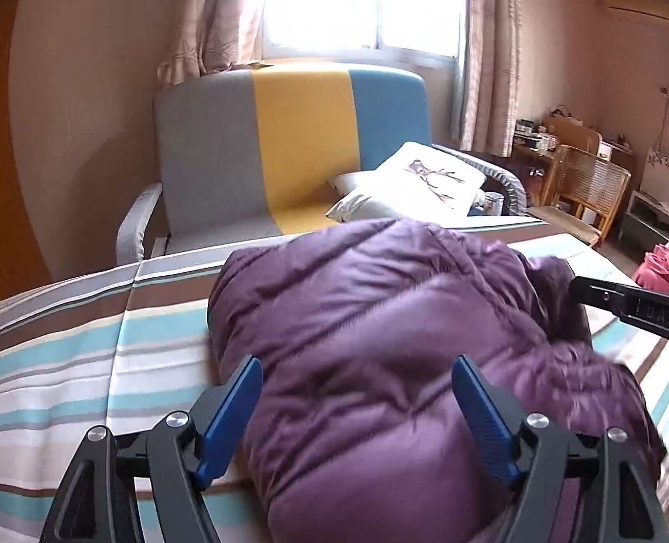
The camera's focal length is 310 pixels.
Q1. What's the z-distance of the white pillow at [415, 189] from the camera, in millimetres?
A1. 789 millimetres

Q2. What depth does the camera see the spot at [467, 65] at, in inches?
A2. 47.3 inches

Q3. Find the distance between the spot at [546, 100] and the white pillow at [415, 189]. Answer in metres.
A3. 1.744 metres

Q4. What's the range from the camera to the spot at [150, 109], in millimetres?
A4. 988 millimetres

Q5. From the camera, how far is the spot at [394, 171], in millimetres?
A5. 844 millimetres

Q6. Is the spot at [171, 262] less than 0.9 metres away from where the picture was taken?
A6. yep

